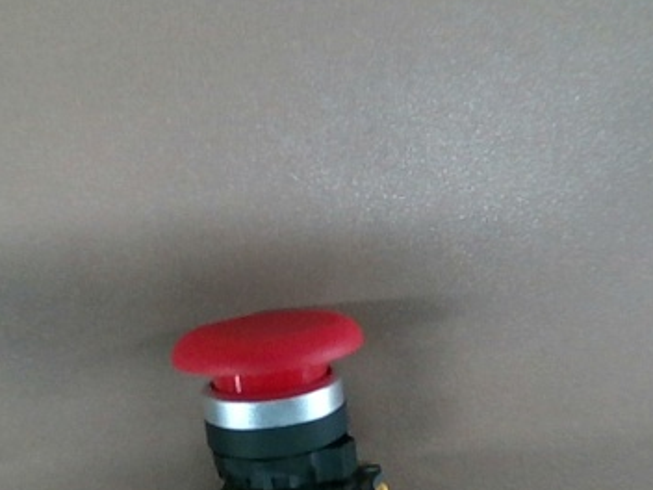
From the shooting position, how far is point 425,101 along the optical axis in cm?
16.6

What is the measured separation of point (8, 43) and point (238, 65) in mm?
52

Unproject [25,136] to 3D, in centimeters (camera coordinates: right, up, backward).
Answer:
(-6.9, 2.5, -16.7)

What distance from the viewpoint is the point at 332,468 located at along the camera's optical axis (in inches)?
5.89

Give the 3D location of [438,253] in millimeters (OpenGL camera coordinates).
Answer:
(26, -2, -166)

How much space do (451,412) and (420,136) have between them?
0.07m

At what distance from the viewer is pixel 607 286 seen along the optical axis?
166mm

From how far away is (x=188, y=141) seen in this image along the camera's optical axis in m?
0.17

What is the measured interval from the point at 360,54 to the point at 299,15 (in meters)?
0.02

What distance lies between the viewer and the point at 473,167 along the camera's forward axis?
6.53 inches

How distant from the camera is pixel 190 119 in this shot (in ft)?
0.55

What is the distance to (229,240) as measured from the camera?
0.17 meters

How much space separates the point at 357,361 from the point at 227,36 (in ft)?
0.26

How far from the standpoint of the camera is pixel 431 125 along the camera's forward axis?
166mm

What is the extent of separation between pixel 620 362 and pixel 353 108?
8.6 centimetres

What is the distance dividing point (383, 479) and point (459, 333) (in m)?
0.04

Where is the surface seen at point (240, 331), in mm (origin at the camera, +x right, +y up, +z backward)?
(-19, -19, -156)

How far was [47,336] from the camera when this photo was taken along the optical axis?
0.17 meters
